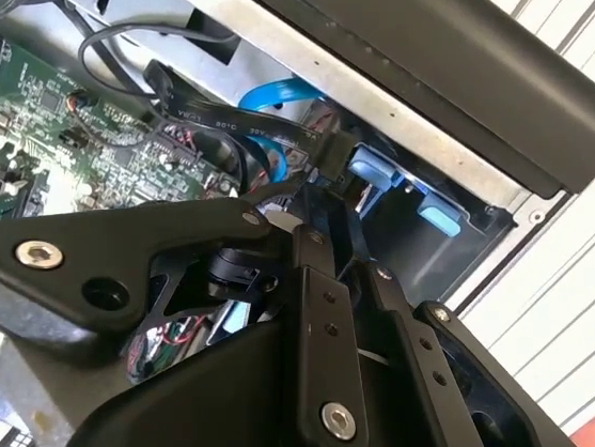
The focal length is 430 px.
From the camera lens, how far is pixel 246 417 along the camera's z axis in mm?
67

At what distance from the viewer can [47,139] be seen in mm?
305

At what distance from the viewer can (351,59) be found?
0.128 m

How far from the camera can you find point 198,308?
0.104 metres

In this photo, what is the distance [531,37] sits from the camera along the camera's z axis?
128 millimetres

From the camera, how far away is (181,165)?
11.90 inches

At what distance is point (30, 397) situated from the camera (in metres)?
0.064

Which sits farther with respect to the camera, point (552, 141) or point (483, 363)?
point (552, 141)

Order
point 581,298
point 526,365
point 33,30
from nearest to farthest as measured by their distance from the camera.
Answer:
point 33,30
point 581,298
point 526,365

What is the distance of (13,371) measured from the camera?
0.066m

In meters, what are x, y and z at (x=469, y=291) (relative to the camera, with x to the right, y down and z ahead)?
(0.064, 0.025, 0.155)

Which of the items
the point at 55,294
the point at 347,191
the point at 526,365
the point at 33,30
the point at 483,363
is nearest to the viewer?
the point at 55,294

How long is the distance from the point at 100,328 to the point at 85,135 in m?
0.275

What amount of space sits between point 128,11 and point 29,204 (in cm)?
20.1

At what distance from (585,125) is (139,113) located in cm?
26.5

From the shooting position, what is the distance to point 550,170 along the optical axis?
0.133 meters

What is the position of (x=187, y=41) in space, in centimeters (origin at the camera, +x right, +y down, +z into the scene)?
(-5.1, -8.4, 19.7)

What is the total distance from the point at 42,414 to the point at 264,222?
66 mm

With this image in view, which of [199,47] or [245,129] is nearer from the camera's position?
[245,129]

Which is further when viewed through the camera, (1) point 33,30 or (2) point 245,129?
(1) point 33,30

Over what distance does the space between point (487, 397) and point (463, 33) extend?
0.101 meters

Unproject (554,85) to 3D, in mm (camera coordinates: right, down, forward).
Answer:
(80, -43, 129)

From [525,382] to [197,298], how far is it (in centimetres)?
36.8
